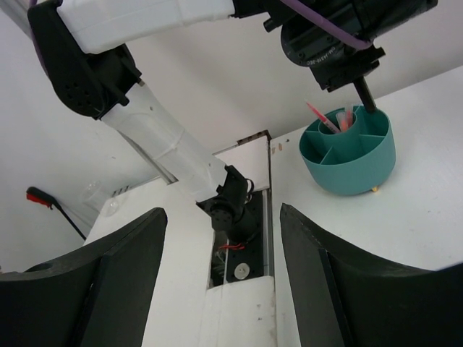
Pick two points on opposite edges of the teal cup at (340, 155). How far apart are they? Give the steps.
True span ~ 13.5 cm
Edge pixels: (307, 167), (392, 137)
Span in the image = sqrt((392 - 307)**2 + (167 - 137)**2) = 90 px
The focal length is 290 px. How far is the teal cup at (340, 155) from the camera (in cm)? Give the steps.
Depth = focal length * true span / span in the image = 290 * 13.5 / 90 = 43.5 cm
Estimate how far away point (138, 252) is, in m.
0.11
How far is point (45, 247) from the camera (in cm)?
127.6
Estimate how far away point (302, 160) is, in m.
0.62
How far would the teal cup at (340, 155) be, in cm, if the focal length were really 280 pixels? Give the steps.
Depth = focal length * true span / span in the image = 280 * 13.5 / 90 = 42.0 cm
